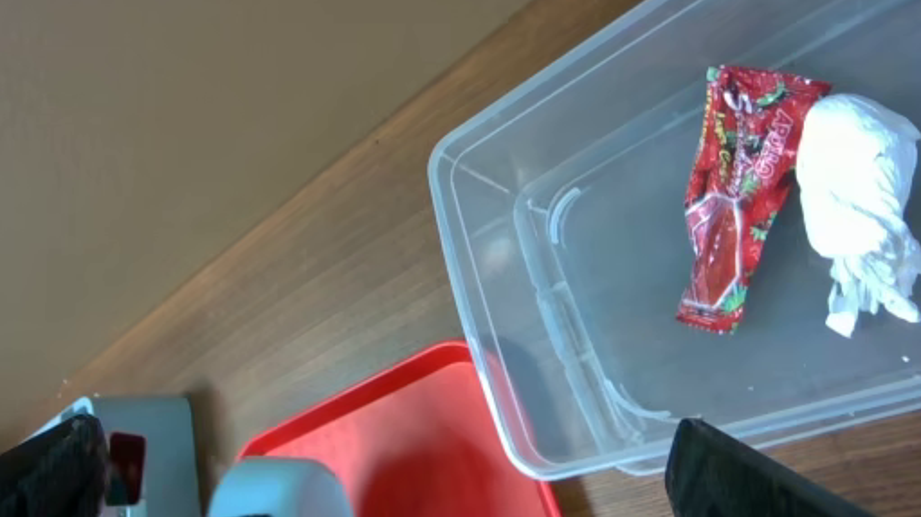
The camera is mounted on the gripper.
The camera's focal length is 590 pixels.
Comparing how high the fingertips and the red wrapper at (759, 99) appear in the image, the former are lower.
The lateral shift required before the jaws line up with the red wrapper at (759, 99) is 19 cm to the right.
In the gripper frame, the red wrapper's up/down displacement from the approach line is 1 cm up.
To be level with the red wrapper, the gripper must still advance 23 cm.
